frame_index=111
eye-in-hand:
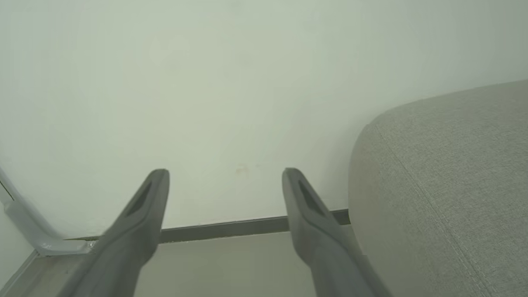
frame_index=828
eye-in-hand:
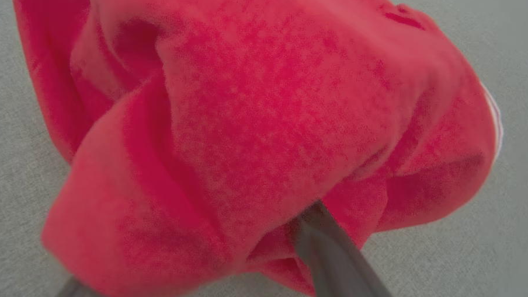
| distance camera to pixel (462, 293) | 13.9 centimeters |
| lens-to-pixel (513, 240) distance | 16.7 centimeters |
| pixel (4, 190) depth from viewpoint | 11.0 centimeters |
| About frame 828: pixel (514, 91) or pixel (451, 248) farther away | pixel (514, 91) |
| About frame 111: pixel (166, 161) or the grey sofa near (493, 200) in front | the grey sofa near (493, 200) |
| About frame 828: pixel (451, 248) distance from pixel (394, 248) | 3.5 centimeters |
